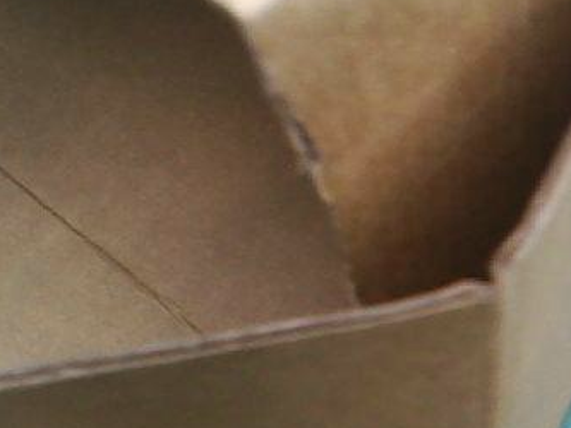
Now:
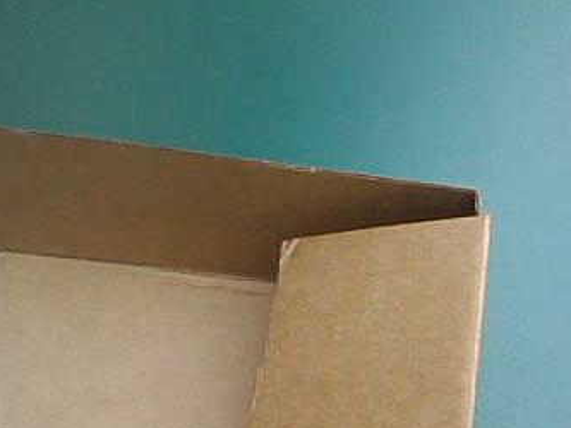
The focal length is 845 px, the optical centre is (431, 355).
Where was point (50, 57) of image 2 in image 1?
out of view
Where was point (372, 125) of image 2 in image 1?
out of view
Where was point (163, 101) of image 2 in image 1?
out of view
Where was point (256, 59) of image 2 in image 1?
out of view
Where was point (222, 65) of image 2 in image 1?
out of view
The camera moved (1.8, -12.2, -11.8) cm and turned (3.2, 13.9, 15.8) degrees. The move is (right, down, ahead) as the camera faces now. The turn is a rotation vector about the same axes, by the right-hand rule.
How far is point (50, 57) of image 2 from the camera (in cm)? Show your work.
Match in image 1: out of view, so can't triangulate
Estimated depth ~ 47.2 cm
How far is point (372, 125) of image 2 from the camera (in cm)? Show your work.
Match in image 1: out of view, so can't triangulate
Estimated depth ~ 47.2 cm
